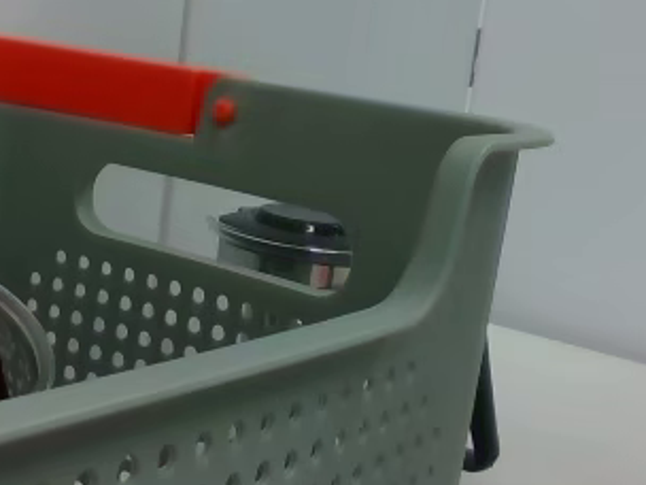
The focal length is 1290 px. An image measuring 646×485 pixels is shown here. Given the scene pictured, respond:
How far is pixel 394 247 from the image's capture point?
0.382 metres

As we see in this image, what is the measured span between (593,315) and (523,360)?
0.103 meters

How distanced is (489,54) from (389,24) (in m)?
0.157

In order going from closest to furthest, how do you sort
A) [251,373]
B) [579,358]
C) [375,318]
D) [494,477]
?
[251,373]
[375,318]
[494,477]
[579,358]

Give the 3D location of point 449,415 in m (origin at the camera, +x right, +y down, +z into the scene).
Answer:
(0.031, 0.043, 0.330)

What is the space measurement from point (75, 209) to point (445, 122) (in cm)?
15.1

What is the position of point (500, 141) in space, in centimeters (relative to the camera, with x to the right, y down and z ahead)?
(4.0, -2.3, 30.3)

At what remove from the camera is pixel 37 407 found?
0.192 metres

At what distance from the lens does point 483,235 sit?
0.317m

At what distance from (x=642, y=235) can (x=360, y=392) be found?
0.682 m

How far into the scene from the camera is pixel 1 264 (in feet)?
1.539

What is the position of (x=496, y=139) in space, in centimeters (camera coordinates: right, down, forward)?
(4.0, -2.4, 30.5)

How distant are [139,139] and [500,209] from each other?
0.158 m

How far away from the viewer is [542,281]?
3.186 feet

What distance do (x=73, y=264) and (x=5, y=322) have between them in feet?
0.429

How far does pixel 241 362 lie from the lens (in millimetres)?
229

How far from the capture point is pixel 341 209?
39.3 centimetres

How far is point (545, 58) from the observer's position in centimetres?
94.9

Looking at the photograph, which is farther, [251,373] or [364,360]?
[364,360]

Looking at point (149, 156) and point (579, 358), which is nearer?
point (149, 156)

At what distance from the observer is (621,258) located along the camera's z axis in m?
0.940

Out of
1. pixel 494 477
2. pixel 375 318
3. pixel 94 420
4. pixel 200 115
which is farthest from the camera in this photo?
pixel 494 477

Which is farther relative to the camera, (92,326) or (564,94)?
(564,94)
